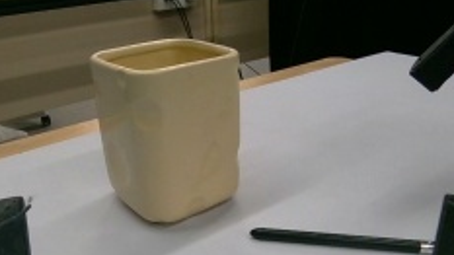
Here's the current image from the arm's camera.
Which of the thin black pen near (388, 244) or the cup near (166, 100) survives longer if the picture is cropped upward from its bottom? The cup.
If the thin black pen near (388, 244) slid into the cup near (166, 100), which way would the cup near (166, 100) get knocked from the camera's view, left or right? Left.
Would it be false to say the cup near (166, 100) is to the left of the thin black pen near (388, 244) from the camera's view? No.
